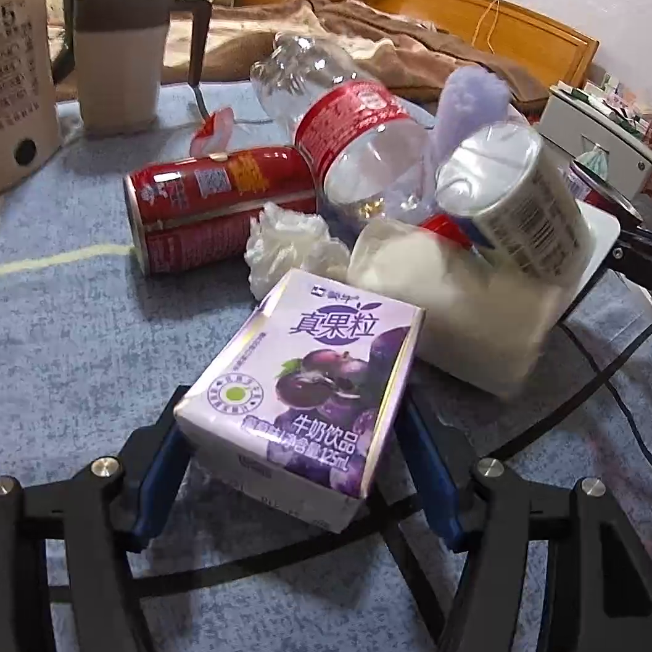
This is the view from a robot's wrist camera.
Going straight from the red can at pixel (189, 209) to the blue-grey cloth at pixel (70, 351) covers eight centimetres.
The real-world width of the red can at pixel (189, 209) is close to five centimetres.
